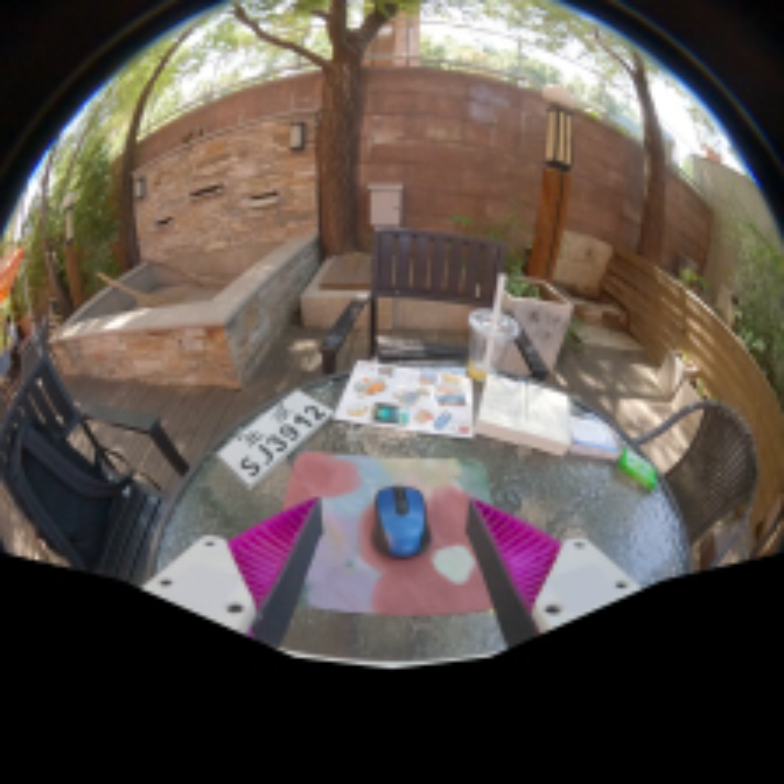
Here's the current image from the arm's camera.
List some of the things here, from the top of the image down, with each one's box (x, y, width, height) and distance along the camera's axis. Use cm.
black chair: [322, 228, 228, 154], 104.1 cm
white planter: [504, 276, 70, 95], 154.1 cm
clear plastic cup: [469, 308, 49, 74], 49.5 cm
sticker sheet: [336, 360, 136, 78], 49.6 cm
white book: [476, 374, 94, 81], 44.5 cm
white book: [570, 413, 53, 49], 41.9 cm
green plastic package: [620, 448, 38, 42], 36.5 cm
colorful mouse pad: [284, 452, 210, 164], 28.0 cm
blue computer mouse: [371, 486, 59, 70], 30.6 cm

